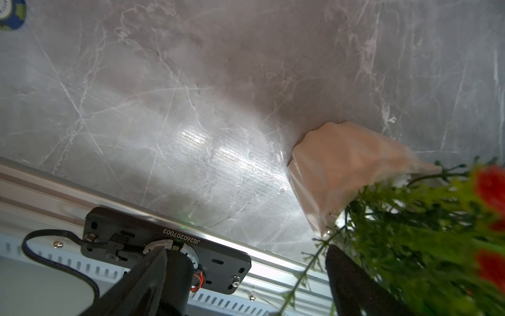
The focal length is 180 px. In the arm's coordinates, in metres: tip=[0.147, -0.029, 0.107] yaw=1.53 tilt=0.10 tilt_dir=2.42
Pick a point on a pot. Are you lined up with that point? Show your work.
Pot: at (341, 170)
Where the gripper would land: (241, 169)
Offset right in the picture ≈ 0.064 m
Offset up in the picture ≈ 0.030 m
Picture right, in the arm's axes = (cos(yaw), sin(yaw)) = (cos(1.53), sin(1.53)) = (0.041, 0.999)
Picture up, in the arm's axes = (-sin(yaw), cos(yaw)) = (-0.999, 0.041)
Move = offset right × picture right + offset up × picture up = 0.064 × (0.041, 0.999) + 0.030 × (-0.999, 0.041) = (-0.027, 0.065) m
New position = tip + move = (0.147, -0.029) + (-0.027, 0.065) = (0.120, 0.036) m
Distance to move = √((-0.027)² + 0.065²) = 0.070 m
Lined up (within 0.02 m)? 0.070 ≥ 0.02, so no
